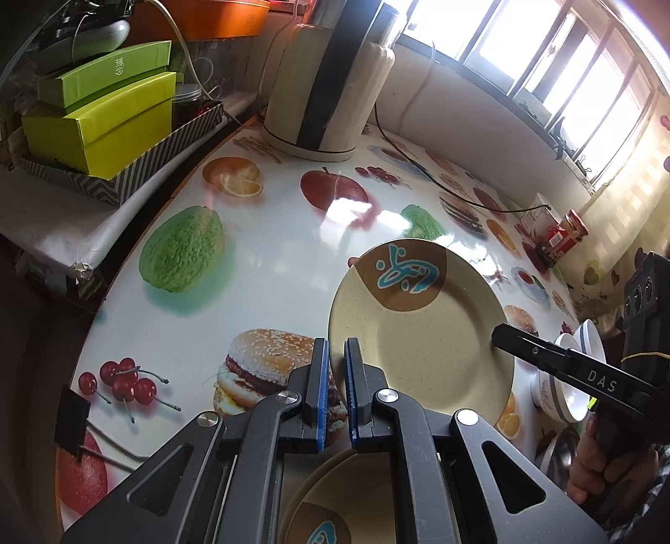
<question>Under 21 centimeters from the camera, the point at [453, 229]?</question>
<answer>No.</answer>
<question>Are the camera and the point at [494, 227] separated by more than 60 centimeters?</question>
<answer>No.</answer>
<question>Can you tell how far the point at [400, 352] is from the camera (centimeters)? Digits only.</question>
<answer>14.5</answer>
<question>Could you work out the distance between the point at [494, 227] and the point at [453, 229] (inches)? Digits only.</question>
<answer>5.7</answer>
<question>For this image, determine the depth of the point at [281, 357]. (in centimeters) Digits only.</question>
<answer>17.1</answer>
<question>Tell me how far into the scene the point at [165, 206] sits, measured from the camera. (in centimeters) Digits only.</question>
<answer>20.7</answer>
